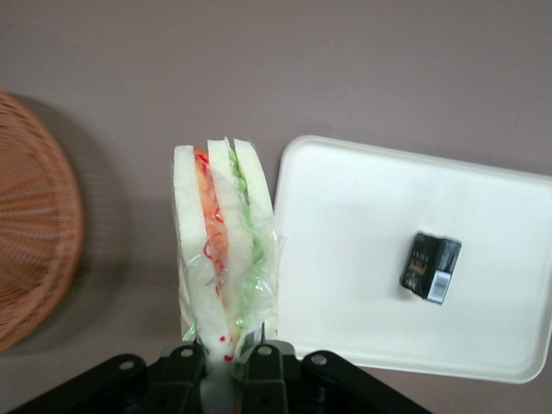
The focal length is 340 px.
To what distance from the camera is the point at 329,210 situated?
39.9 cm

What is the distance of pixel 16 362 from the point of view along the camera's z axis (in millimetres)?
384

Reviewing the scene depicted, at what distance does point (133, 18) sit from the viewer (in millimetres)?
370

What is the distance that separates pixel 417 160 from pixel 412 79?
97 mm

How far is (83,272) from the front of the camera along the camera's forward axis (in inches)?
15.08

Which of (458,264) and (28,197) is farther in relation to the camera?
(458,264)

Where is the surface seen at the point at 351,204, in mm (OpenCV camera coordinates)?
(88, -8, 401)

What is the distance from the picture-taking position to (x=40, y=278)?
365 mm

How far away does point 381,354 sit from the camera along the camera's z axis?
16.48 inches

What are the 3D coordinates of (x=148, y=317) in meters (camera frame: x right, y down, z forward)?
(-0.153, 0.126, 0.394)

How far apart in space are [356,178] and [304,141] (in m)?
0.08

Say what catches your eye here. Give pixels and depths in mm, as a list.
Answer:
- basket (34,232): 363 mm
- tray (361,223): 404 mm
- sandwich (223,250): 147 mm

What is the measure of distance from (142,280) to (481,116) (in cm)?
45.5

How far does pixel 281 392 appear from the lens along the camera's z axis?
8.7 centimetres

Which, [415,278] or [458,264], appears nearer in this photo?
[415,278]

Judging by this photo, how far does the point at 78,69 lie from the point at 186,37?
0.411 ft

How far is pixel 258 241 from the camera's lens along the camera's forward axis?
0.15 m

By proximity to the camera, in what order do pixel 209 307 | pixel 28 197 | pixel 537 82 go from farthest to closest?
pixel 537 82 > pixel 28 197 > pixel 209 307
